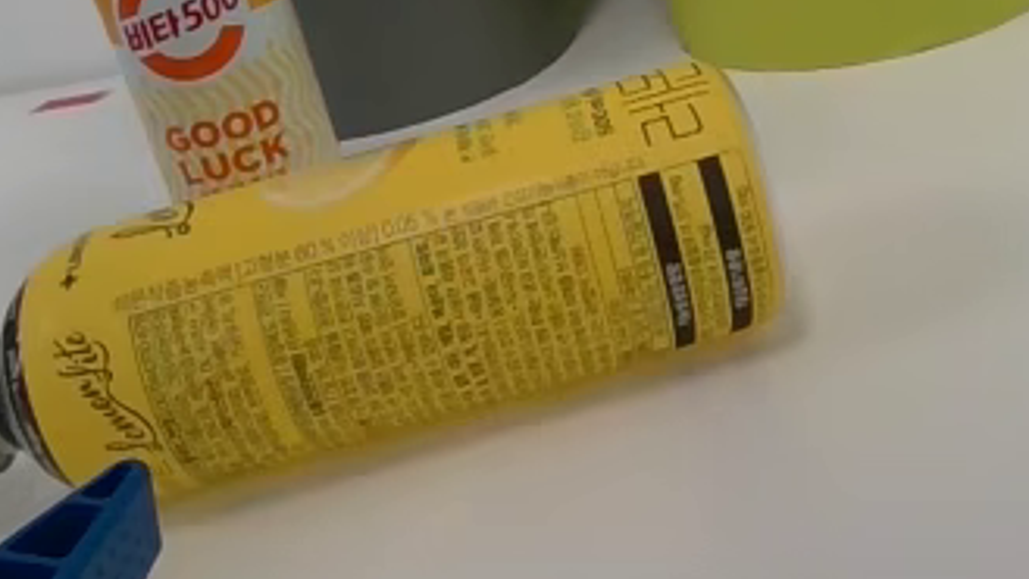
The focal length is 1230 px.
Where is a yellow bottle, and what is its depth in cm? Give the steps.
Location: (555, 245)
Opposite edges: (275, 184), (351, 449)
Span in pixels = √((351 − 275)² + (449 − 184)²) = 276 px
Actual span ≈ 6.1 cm
Distance = focal length × actual span ÷ span in pixels = 1230 × 6.1 ÷ 276 = 27.2 cm
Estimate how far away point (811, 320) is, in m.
0.293
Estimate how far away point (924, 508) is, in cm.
22.5
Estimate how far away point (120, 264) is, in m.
0.261
